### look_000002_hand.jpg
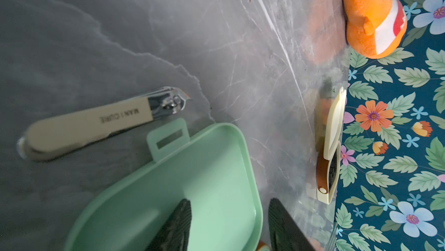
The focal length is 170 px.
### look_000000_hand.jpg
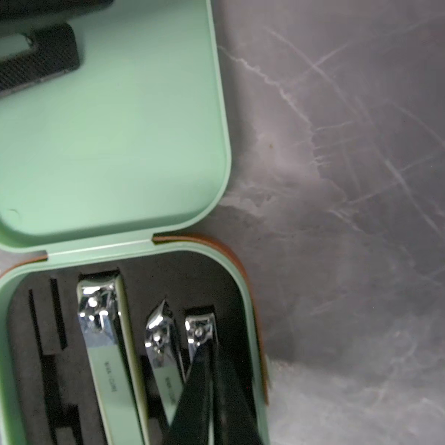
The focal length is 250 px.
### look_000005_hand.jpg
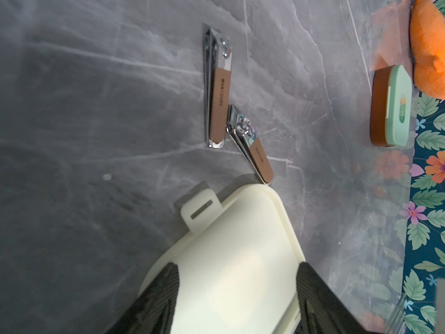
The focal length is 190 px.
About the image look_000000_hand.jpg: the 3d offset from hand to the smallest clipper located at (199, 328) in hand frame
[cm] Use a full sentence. Reaching the smallest clipper located at (199, 328) means the fingers travel 0.0 centimetres left, 1.2 centimetres up and 0.4 centimetres forward.
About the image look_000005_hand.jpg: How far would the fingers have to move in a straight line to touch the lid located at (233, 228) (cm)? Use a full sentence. The gap between the jaw tips and the lid located at (233, 228) is about 3.0 centimetres.
